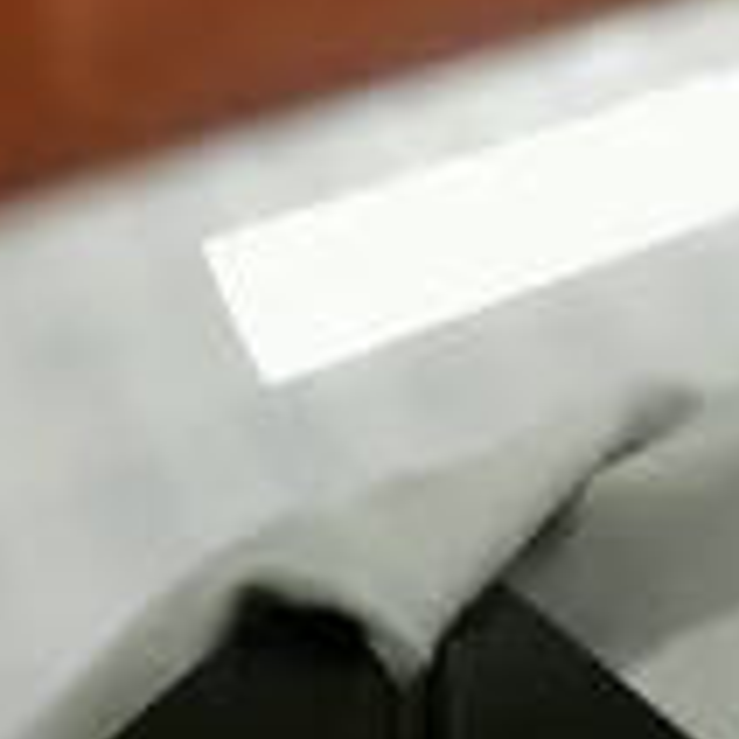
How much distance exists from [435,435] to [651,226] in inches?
6.78

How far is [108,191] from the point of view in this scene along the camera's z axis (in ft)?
2.655

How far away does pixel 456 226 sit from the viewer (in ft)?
2.691

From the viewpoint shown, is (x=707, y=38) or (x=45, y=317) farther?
(x=707, y=38)

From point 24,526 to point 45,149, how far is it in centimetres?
21.2

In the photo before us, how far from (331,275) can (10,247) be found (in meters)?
0.150

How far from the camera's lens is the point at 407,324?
30.87 inches

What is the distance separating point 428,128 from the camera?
85.6 cm

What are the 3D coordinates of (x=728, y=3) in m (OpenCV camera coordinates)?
(0.204, -0.208, 0.942)

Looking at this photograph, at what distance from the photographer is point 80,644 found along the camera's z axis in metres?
0.681

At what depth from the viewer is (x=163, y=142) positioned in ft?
2.737

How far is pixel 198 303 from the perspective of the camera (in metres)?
0.779

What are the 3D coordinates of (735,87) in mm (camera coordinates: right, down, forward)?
(199, -153, 900)

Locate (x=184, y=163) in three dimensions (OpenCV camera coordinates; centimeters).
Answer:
(-9.0, -10.1, 82.4)

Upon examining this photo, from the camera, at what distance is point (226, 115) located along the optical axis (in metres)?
0.848

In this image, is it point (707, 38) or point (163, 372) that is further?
point (707, 38)

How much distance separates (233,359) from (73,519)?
4.19 inches

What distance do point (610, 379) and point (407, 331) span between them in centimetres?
9.7

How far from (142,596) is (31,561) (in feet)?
0.160

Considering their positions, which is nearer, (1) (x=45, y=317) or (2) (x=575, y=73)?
(1) (x=45, y=317)

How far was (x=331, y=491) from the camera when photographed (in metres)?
0.729
